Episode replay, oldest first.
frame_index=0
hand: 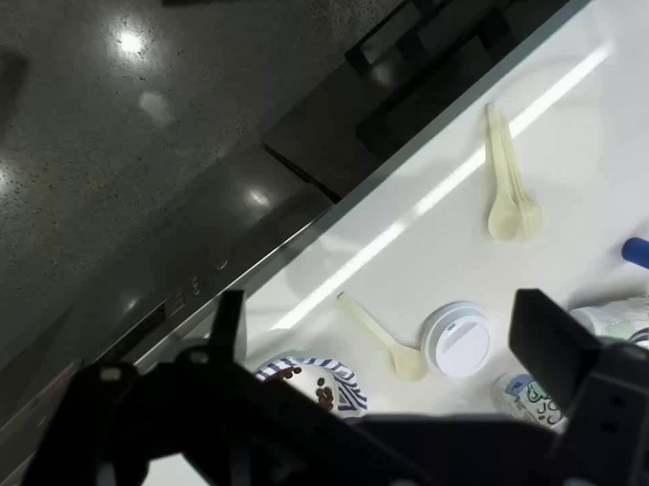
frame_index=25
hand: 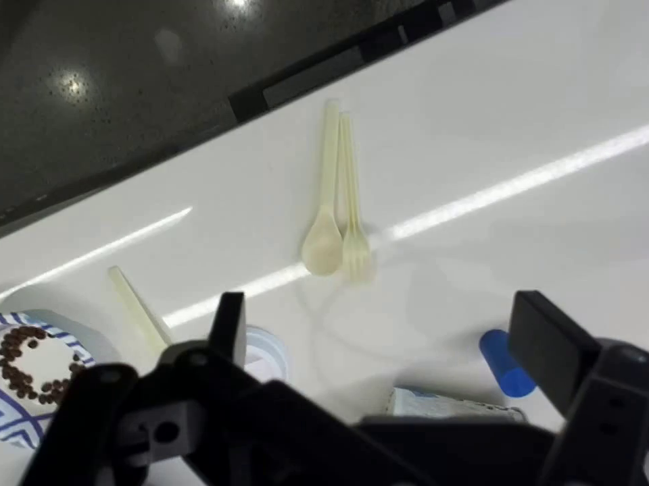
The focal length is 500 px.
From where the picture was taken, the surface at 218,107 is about 121.5 centimetres away.
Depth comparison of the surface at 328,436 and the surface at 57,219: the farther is the surface at 57,219.
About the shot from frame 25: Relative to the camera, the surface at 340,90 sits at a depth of 39.2 centimetres.
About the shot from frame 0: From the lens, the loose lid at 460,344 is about 56.5 centimetres away.
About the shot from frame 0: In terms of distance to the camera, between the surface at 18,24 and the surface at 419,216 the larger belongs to the surface at 18,24.
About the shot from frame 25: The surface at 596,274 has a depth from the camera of 44.7 centimetres.
